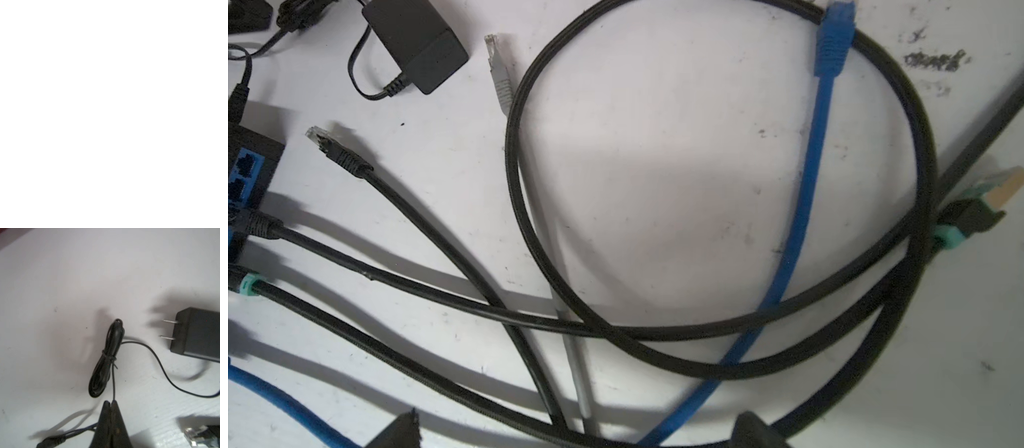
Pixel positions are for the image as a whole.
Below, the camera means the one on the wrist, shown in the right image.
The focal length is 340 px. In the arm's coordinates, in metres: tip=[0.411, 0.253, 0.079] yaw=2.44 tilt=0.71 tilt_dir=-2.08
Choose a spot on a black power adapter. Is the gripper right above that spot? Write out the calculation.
Black power adapter: at (416, 31)
Going straight down, the gripper lands at: (595, 386)
Error right in the picture ≈ -0.091 m
Error up in the picture ≈ 0.172 m
Picture right, in the arm's axes = (cos(yaw), sin(yaw)) = (cos(2.44), sin(2.44)) = (-0.764, 0.645)
Picture up, in the arm's axes = (-sin(yaw), cos(yaw)) = (-0.645, -0.764)
Move = error right × picture right + error up × picture up = -0.091 × (-0.764, 0.645) + 0.172 × (-0.645, -0.764) = (-0.041, -0.190) m
New position = tip + move = (0.411, 0.253) + (-0.041, -0.190) = (0.370, 0.063) m
Distance to move = √((-0.041)² + (-0.190)²) = 0.194 m
Lined up (within 0.02 m)? 0.194 ≥ 0.02, so no
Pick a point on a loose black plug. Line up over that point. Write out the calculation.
Loose black plug: at (321, 140)
Going straight down, the gripper lands at: (595, 386)
Error right in the picture ≈ -0.156 m
Error up in the picture ≈ 0.125 m
Picture right, in the arm's axes = (cos(yaw), sin(yaw)) = (cos(2.44), sin(2.44)) = (-0.764, 0.645)
Picture up, in the arm's axes = (-sin(yaw), cos(yaw)) = (-0.645, -0.764)
Move = error right × picture right + error up × picture up = -0.156 × (-0.764, 0.645) + 0.125 × (-0.645, -0.764) = (0.039, -0.196) m
New position = tip + move = (0.411, 0.253) + (0.039, -0.196) = (0.450, 0.057) m
Distance to move = √(0.039² + (-0.196)²) = 0.200 m
Lined up before the move (within 0.02 m)? 0.200 ≥ 0.02, so no
